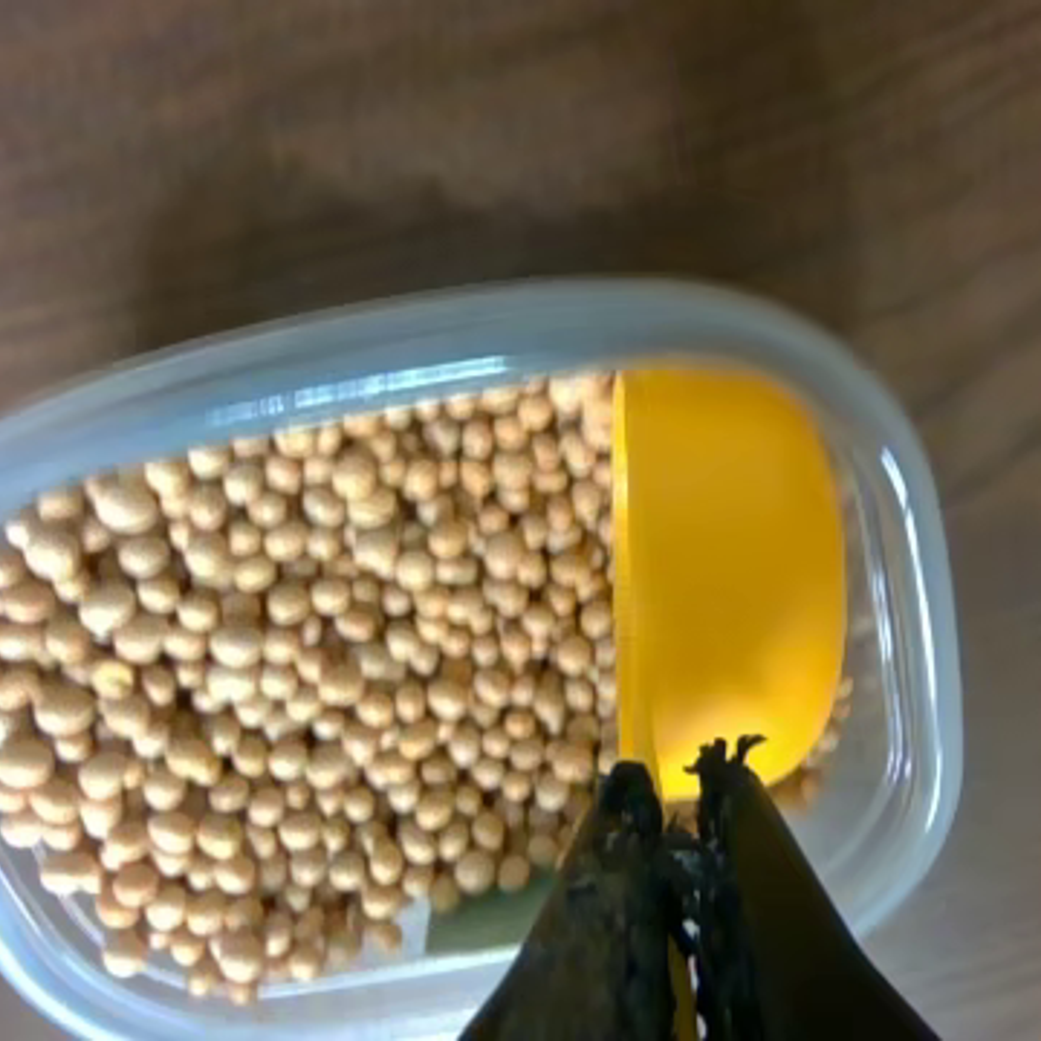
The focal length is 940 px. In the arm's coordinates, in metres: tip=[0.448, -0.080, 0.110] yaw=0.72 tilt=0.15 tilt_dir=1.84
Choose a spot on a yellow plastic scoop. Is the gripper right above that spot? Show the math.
Yellow plastic scoop: at (730, 510)
Going straight down, the gripper lands at: (637, 634)
Gap right in the image: about 0.014 m
Gap up in the image: about 0.019 m
Image right, in the arm's axes = (cos(yaw), sin(yaw)) = (cos(0.72), sin(0.72)) = (0.752, 0.659)
Image up, in the arm's axes = (-sin(yaw), cos(yaw)) = (-0.659, 0.752)
Move = gap right * image right + gap up * image up = 0.014 * (0.752, 0.659) + 0.019 * (-0.659, 0.752) = (-0.002, 0.024) m
Target = tip + move = (0.448, -0.080) + (-0.002, 0.024) = (0.446, -0.056) m
Distance to move = sqrt((-0.002)^2 + 0.024^2) = 0.024 m
Lined up (within 0.02 m)? 0.024 >= 0.02, so no
